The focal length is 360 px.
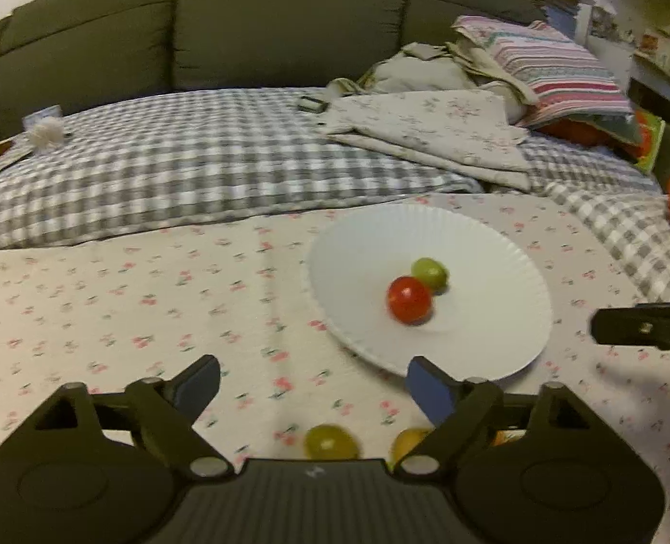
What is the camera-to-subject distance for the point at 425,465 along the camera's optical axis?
0.201 feet

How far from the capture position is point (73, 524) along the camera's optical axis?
0.03 meters

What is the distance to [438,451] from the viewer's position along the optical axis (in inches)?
2.59

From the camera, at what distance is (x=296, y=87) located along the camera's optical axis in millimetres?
775

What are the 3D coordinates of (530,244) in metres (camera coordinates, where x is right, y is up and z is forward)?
(0.235, 0.034, 0.383)

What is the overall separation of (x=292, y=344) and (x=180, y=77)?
796 millimetres

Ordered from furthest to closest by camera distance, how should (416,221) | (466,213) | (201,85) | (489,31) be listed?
(201,85)
(489,31)
(466,213)
(416,221)

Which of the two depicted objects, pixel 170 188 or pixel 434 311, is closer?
pixel 434 311

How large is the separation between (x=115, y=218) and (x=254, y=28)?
0.63 meters

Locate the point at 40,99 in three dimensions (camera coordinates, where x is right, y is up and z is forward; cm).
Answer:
(-77.1, 46.6, 62.6)

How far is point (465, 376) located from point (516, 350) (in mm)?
56

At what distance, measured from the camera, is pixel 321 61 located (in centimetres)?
75.3

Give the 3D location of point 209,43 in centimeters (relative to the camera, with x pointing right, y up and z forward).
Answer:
(-29.5, 56.0, 70.6)

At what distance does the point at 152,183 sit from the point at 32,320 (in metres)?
0.21

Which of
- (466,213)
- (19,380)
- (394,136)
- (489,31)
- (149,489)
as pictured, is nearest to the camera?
(149,489)

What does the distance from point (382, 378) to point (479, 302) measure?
0.12 m

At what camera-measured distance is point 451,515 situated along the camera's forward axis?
46 mm

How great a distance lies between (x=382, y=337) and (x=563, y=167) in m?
0.49

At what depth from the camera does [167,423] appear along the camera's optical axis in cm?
7.2

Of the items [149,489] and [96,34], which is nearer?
[149,489]

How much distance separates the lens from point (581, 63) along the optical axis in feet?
1.73

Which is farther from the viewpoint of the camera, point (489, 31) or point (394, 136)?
point (489, 31)

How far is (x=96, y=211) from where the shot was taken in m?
0.35
